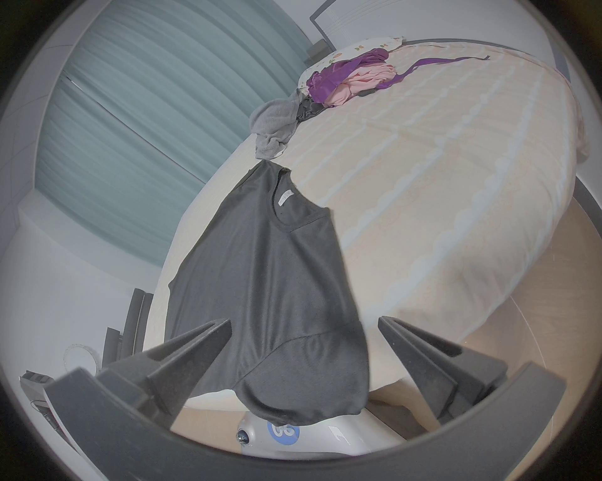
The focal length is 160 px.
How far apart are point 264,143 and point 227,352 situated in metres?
0.475

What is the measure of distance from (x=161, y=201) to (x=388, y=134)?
7.029ft

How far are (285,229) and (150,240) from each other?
2543mm

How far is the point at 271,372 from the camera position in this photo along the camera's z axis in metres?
0.142

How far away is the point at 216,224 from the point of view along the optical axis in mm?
444

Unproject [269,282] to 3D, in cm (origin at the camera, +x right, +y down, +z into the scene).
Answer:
(-4.1, 5.5, 20.8)

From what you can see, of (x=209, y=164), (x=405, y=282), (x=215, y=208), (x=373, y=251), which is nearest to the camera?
(x=405, y=282)

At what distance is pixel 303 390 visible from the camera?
0.119m

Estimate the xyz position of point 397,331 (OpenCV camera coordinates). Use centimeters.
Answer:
(5.0, 4.7, 7.0)

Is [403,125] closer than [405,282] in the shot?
No

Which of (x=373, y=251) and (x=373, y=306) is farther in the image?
(x=373, y=251)

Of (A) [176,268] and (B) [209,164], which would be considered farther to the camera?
(B) [209,164]

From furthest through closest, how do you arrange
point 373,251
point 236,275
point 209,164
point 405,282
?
1. point 209,164
2. point 236,275
3. point 373,251
4. point 405,282

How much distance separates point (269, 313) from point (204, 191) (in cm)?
117.7

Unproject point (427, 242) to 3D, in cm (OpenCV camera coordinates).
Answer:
(10.9, 0.1, 11.8)

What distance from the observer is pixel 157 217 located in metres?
1.570

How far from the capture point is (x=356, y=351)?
0.112 meters

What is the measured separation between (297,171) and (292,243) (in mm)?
171

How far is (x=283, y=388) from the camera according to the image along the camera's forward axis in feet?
0.421

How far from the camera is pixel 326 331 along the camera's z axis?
0.434ft

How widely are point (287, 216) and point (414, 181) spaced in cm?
17.8

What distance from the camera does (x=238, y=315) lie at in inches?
8.37

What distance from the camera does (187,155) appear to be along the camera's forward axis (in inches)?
50.07
